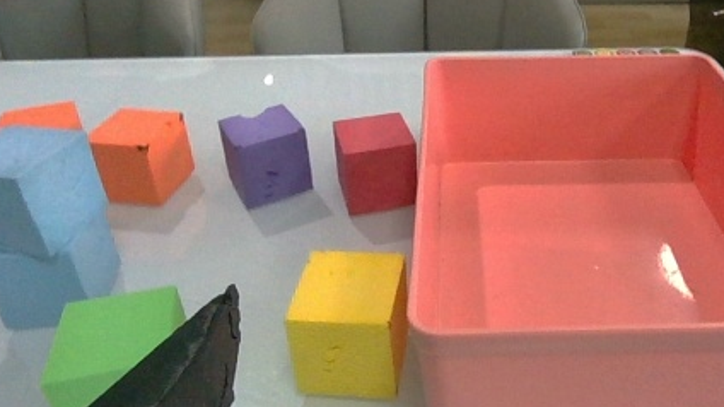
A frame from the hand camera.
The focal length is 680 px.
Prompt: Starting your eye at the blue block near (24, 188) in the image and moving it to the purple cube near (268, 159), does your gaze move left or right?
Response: right

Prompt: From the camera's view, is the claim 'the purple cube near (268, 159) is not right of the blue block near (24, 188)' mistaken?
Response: yes

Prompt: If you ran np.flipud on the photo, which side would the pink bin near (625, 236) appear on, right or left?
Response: right

